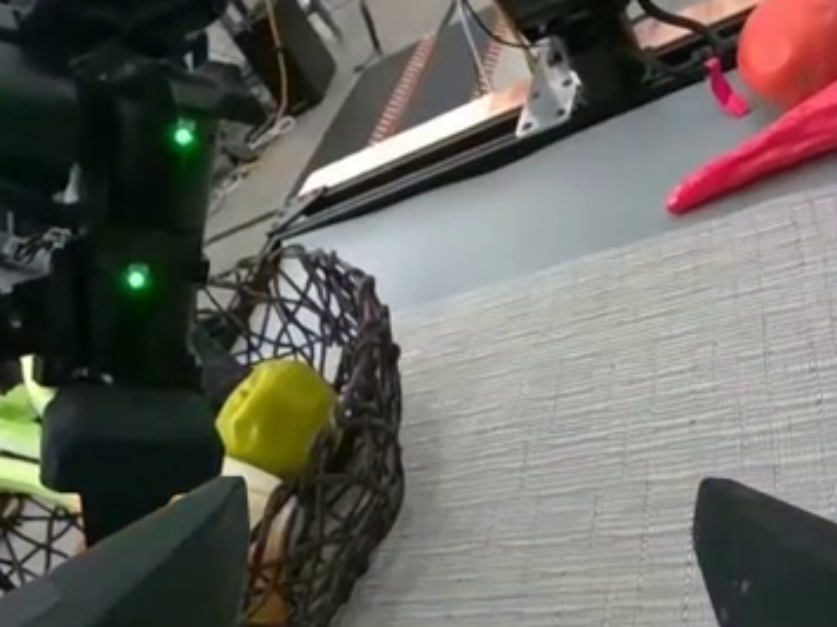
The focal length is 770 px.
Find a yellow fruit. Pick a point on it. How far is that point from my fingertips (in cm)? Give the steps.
Where the fingertips would meet: pixel (476, 510), depth ≈ 11.0 cm
Yellow fruit: pixel (277, 416), depth ≈ 44.2 cm
Ahead = object depth - fingertip depth = 44.2 - 11.0 = 33.2 cm
Right of the fingertips ≈ -8.4 cm
Down from the fingertips ≈ 0.3 cm
Straight-line distance = √(ahead² + right² + down²) = √(33.2² + (-8.4)² + 0.3²) = 34.2 cm
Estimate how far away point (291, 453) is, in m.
0.442
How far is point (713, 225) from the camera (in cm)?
45.2
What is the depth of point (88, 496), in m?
0.262
